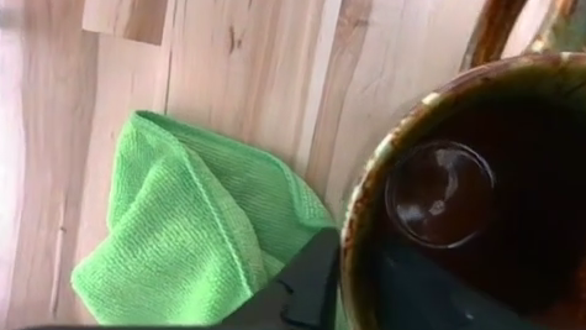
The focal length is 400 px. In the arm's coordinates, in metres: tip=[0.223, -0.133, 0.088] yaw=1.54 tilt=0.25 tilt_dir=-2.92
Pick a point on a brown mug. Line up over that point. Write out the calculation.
Brown mug: pixel (506, 205)
Going straight down, the gripper lands at: (360, 248)
Gap right in the picture ~ 0.057 m
Gap up in the picture ~ 0.004 m
Picture right, in the arm's axes = (cos(yaw), sin(yaw)) = (cos(1.54), sin(1.54)) = (0.031, 1.000)
Picture up, in the arm's axes = (-sin(yaw), cos(yaw)) = (-1.000, 0.031)
Move = gap right * picture right + gap up * picture up = 0.057 * (0.031, 1.000) + 0.004 * (-1.000, 0.031) = (-0.002, 0.057) m
Target = tip + move = (0.223, -0.133) + (-0.002, 0.057) = (0.221, -0.076) m
Distance to move = sqrt((-0.002)**2 + 0.057**2) = 0.057 m
Lined up before moving (within 0.02 m)? 0.057 >= 0.02, so no
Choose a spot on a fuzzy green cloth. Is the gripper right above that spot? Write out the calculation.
Fuzzy green cloth: pixel (183, 237)
Going straight down, the gripper lands at: (360, 248)
Gap right in the picture ~ -0.080 m
Gap up in the picture ~ -0.015 m (measured in the arm's xy plane; from this camera angle, the point appears above the landing spot)
Picture right, in the arm's axes = (cos(yaw), sin(yaw)) = (cos(1.54), sin(1.54)) = (0.031, 1.000)
Picture up, in the arm's axes = (-sin(yaw), cos(yaw)) = (-1.000, 0.031)
Move = gap right * picture right + gap up * picture up = -0.080 * (0.031, 1.000) + (-0.015) * (-1.000, 0.031) = (0.013, -0.080) m
Target = tip + move = (0.223, -0.133) + (0.013, -0.080) = (0.236, -0.213) m
Distance to move = sqrt(0.013**2 + (-0.080)**2) = 0.081 m
Lined up (within 0.02 m)? 0.081 >= 0.02, so no
